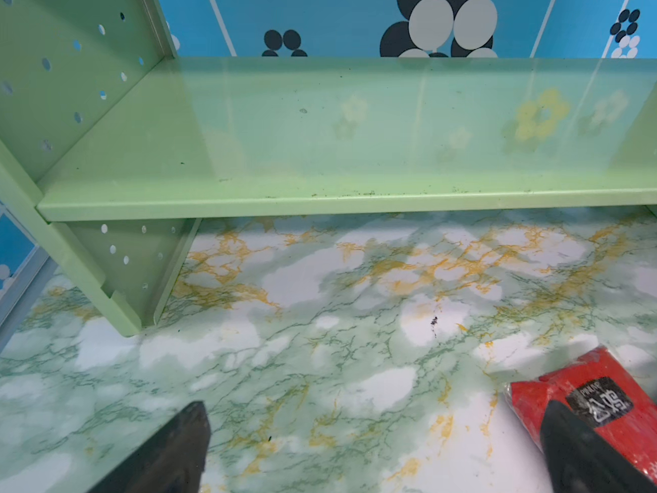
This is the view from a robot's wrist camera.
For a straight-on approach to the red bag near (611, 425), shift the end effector fourteen centimetres right and nine centimetres down.
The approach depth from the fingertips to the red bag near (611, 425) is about six centimetres.
